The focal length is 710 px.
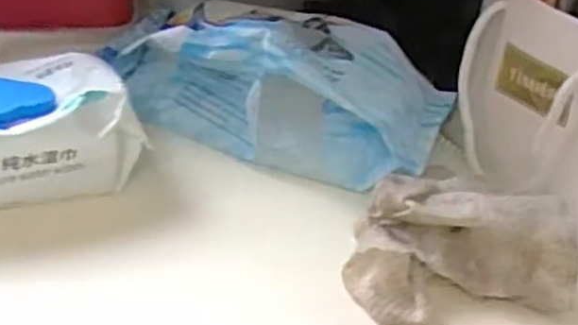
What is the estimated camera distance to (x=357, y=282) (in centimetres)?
36.1

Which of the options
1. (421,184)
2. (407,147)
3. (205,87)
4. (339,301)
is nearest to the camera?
(339,301)

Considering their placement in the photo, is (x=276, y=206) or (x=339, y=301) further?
(x=276, y=206)

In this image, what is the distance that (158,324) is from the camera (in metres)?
0.345

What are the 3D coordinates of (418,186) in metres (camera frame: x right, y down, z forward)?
(0.072, 0.013, 0.393)

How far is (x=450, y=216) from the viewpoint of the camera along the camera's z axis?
36.8 cm

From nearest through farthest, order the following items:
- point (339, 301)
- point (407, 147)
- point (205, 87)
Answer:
point (339, 301) < point (407, 147) < point (205, 87)

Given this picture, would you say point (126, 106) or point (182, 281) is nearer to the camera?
point (182, 281)

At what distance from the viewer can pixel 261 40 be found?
0.439 m

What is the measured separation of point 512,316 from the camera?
364mm

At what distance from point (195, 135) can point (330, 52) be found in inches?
4.15

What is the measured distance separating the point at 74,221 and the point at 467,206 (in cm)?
21.2

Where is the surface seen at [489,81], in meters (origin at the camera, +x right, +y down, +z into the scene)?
(0.132, -0.053, 0.469)

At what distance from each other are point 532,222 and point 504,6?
161 mm

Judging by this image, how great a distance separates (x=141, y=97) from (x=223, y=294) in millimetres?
189

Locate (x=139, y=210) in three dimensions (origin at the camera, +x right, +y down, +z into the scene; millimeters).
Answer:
(-85, 27, 406)

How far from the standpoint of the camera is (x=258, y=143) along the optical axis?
0.455 m

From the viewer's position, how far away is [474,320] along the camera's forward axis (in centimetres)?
35.8

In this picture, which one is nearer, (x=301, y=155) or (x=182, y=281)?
(x=182, y=281)

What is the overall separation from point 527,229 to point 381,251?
0.074 m

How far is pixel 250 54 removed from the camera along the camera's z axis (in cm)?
44.0

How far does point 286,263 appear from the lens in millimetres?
379

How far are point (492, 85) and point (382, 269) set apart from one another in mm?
174
